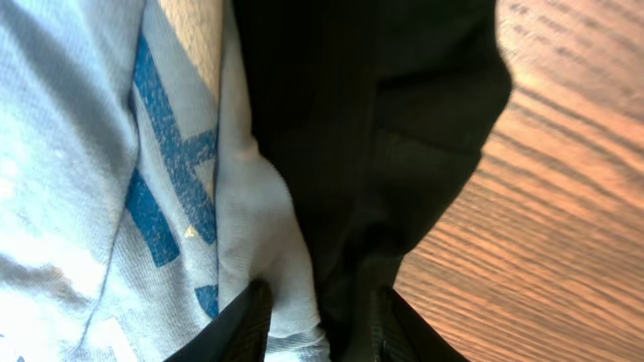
Q: Is the robot's tool lined up with the black garment at 378,76, allowing 30 millimeters of error? Format: JSON
A: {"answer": false}
Q: In the photo, does the light-blue garment at 113,237 appear to the left of the hand? Format: JSON
A: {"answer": true}
Q: vertical distance from gripper axis to the light-blue garment at 113,237 (tool frame)? (in mm) A rough figure will do. Format: JSON Count up as positive.
A: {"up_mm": 21}
Q: How far forward is the black garment at 378,76, measured from the fingertips along where the gripper points? (in mm) A rough figure will do. Format: JSON
A: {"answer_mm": 20}
